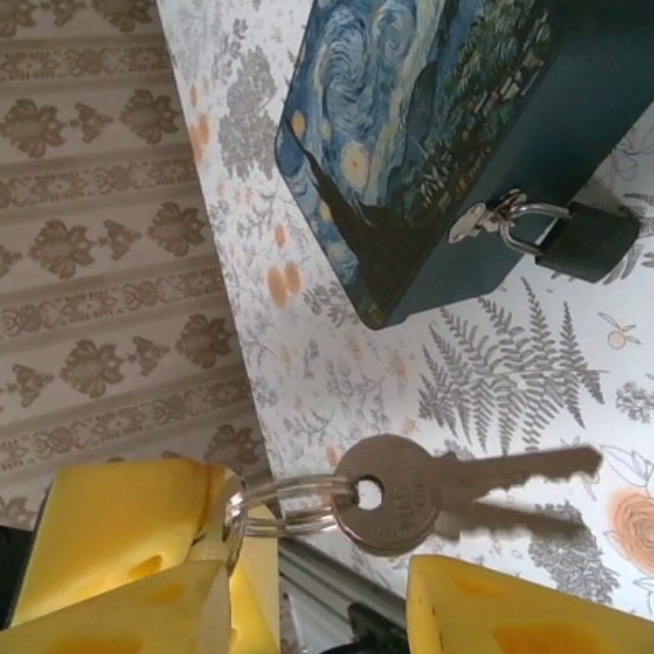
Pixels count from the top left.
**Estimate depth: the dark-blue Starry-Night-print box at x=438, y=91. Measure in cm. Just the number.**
23.2

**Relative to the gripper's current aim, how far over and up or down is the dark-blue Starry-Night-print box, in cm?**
right: 4.7, up: 5.4

